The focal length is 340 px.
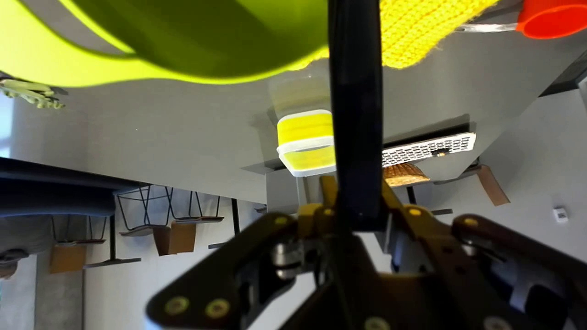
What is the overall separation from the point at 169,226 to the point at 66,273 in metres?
1.274

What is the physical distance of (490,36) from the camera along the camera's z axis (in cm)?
40.9

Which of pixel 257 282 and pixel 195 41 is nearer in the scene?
pixel 257 282

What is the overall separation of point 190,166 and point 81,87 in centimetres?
39.4

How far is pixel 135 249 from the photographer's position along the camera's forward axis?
11.698 feet

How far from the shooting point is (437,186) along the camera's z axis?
2962 millimetres

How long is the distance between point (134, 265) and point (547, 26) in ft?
12.808

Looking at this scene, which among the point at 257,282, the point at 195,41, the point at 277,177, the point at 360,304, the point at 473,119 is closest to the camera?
the point at 360,304

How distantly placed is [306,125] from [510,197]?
2893mm

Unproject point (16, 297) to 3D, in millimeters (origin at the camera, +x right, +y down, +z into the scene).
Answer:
(-2493, 1195, 3033)

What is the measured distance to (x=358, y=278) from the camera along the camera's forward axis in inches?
3.34

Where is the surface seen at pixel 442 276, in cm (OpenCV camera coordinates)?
(3.8, 2.9, 8.7)

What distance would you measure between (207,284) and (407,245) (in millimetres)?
68

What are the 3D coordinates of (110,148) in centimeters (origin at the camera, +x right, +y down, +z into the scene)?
(-33.2, -3.0, 61.0)

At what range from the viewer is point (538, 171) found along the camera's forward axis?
9.219 feet

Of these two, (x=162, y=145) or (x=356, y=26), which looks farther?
(x=162, y=145)

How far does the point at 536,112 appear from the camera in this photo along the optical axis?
2944 millimetres

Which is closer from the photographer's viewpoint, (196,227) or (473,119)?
(473,119)

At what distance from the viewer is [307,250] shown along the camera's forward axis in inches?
4.74

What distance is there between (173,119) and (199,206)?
2.973m

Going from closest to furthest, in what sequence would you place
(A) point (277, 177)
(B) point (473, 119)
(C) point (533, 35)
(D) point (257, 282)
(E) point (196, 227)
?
(D) point (257, 282)
(C) point (533, 35)
(B) point (473, 119)
(A) point (277, 177)
(E) point (196, 227)

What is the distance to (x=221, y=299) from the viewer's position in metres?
0.085

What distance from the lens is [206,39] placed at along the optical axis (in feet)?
0.781
